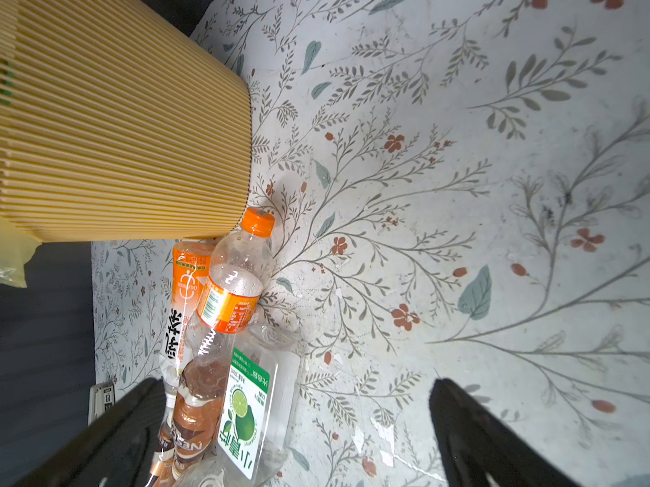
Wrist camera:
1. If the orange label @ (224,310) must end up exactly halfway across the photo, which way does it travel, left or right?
right
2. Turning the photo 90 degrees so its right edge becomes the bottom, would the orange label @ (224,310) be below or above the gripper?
above
